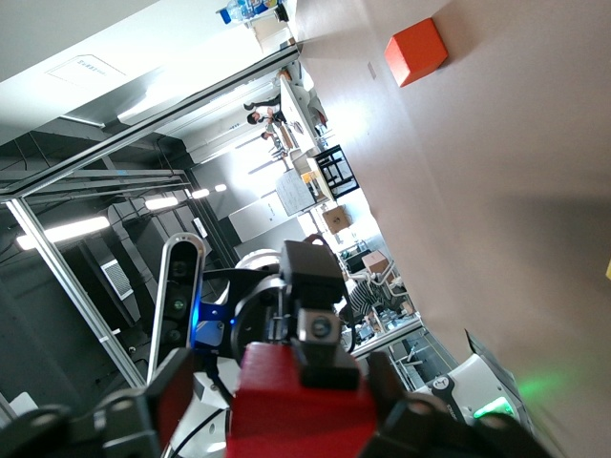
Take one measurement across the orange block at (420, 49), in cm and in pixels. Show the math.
True size ~ 6.7 cm
Opposite edges: (388, 65), (441, 39)
Size in pixels = sqrt((441 - 388)**2 + (65 - 39)**2) = 59 px
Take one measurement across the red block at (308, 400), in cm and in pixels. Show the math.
True size ~ 4.7 cm
Opposite edges: (234, 400), (372, 400)
Size in pixels = 372 - 234 = 138 px
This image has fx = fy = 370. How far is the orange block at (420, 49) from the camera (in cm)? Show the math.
Depth = focal length * true size / size in pixels = 370 * 6.7 / 59 = 42.0 cm
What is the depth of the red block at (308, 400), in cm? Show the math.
Depth = focal length * true size / size in pixels = 370 * 4.7 / 138 = 12.6 cm
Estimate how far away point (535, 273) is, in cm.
45.7
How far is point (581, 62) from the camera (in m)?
0.262
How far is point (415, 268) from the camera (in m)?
1.122
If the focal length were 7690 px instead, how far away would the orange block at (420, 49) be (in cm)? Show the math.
Depth = focal length * true size / size in pixels = 7690 * 6.7 / 59 = 873.3 cm
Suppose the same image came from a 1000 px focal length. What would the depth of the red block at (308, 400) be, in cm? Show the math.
Depth = focal length * true size / size in pixels = 1000 * 4.7 / 138 = 34.1 cm
